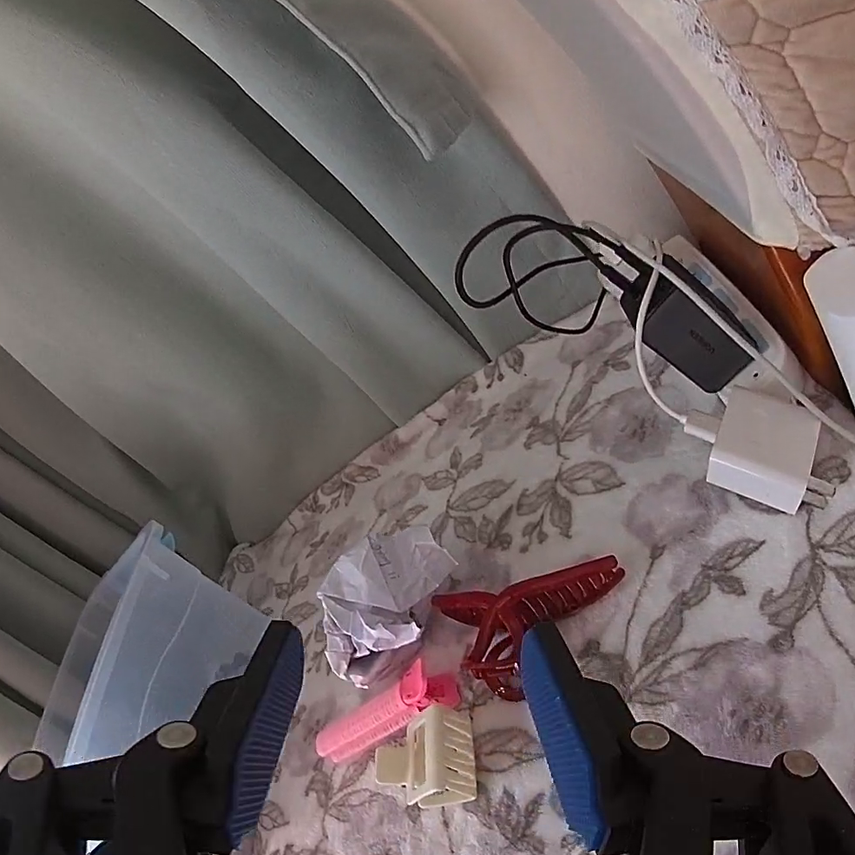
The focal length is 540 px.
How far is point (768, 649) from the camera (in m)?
0.178
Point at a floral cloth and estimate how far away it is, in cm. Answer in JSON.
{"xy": [832, 630], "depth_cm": 15.9}
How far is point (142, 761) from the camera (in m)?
0.066
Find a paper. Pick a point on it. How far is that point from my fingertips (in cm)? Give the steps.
Where the fingertips would meet: pixel (410, 637), depth: about 12.9 cm
Paper: pixel (375, 595), depth: about 29.9 cm
Ahead = object depth - fingertip depth = 29.9 - 12.9 = 17.0 cm
Right of the fingertips: about -1.8 cm
Down from the fingertips: about 2.3 cm
Total distance = sqrt(ahead^2 + right^2 + down^2) = sqrt(17.0^2 + (-1.8)^2 + 2.3^2) = 17.2 cm
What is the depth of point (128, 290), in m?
0.405
